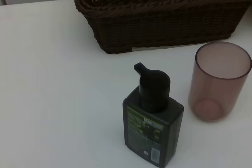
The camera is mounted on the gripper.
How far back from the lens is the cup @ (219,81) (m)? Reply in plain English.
The depth of the cup @ (219,81) is 0.362 meters.
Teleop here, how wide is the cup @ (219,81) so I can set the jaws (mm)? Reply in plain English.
The span of the cup @ (219,81) from edge to edge is 65 millimeters.
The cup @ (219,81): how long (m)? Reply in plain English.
Tip to tip, the cup @ (219,81) measures about 0.111 meters.
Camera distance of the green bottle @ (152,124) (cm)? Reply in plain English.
The z-distance from the camera to the green bottle @ (152,124) is 33.2 centimeters.
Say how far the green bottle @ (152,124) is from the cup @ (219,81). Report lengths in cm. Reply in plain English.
Going straight from the green bottle @ (152,124) to the cup @ (219,81) covers 9.9 centimeters.
